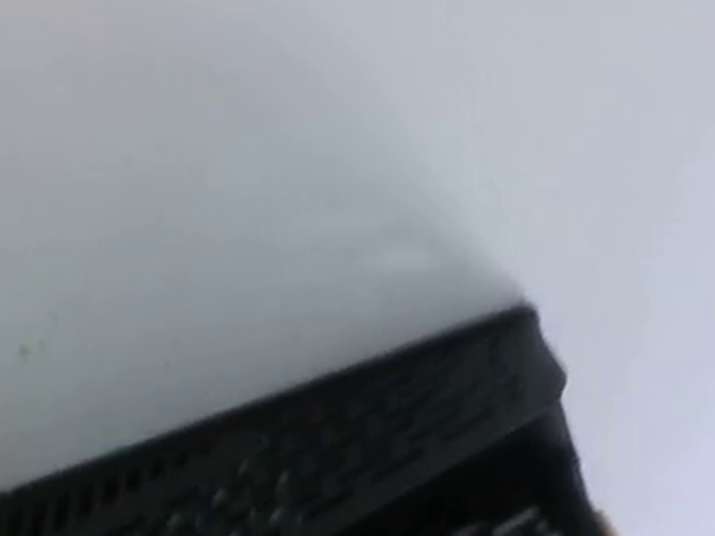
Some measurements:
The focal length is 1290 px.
Point <7, 129> lies at roughly 55.1 cm from the camera.
The distance between the lens and point <208, 48> is 55.1 cm.
From the lens, point <310, 75> is about 56.1 cm away.
In camera coordinates, point <141, 505> has a depth of 55.5 cm.
From where the picture was taken, point <244, 146> is about 56.8 cm away.
